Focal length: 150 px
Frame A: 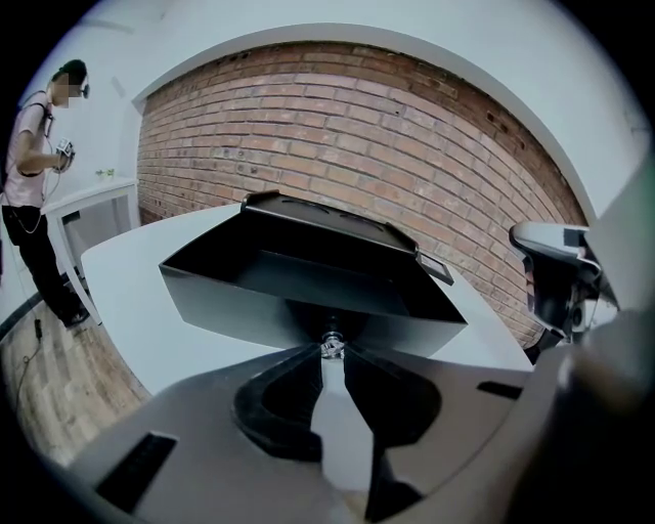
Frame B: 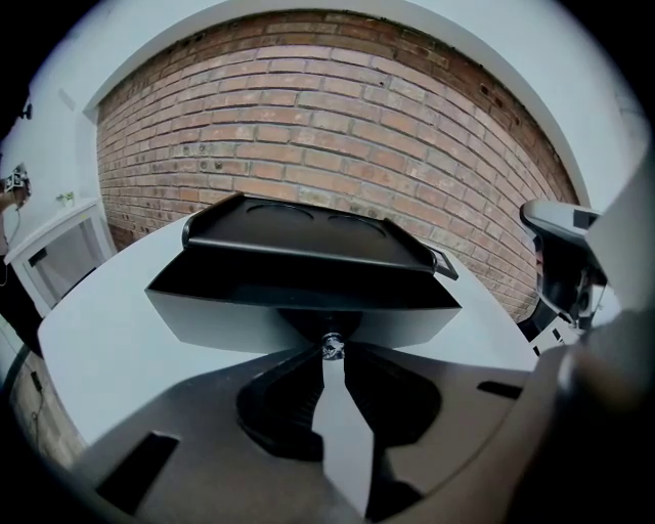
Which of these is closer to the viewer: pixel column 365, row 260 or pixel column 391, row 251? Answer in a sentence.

Comparing pixel column 365, row 260 with pixel column 391, row 251, the nearer to the camera is pixel column 365, row 260.

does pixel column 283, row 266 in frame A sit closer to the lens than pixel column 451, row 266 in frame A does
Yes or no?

yes

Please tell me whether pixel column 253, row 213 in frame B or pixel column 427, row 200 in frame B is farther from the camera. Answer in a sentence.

Ranking pixel column 253, row 213 in frame B and pixel column 427, row 200 in frame B by depth, the farther comes out as pixel column 427, row 200 in frame B.

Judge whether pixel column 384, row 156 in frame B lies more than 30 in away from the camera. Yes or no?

no

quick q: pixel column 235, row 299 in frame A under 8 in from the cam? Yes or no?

yes

